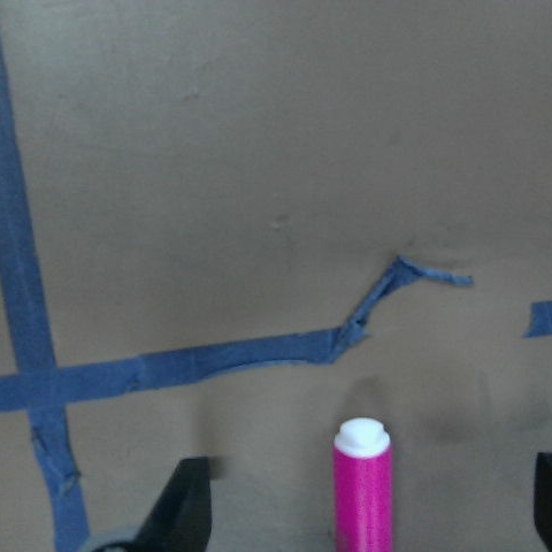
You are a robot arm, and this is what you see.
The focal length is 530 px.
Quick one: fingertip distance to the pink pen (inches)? About 0.7 inches.
